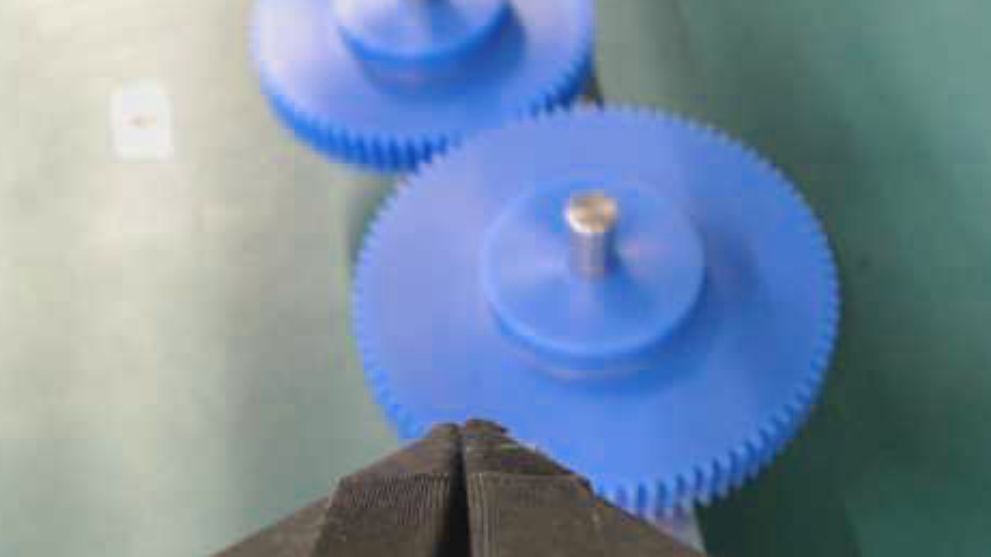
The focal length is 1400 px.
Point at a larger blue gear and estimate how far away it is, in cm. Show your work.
Position in the image: (665, 373)
Endpoints: (372, 224), (826, 370)
Size in pixels = sqrt((826 - 372)**2 + (370 - 224)**2) = 477 px
True size ~ 11.9 cm
Depth = focal length * true size / size in pixels = 1400 * 11.9 / 477 = 34.9 cm
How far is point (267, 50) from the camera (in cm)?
39.7
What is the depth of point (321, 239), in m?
0.427
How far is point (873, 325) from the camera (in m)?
0.395
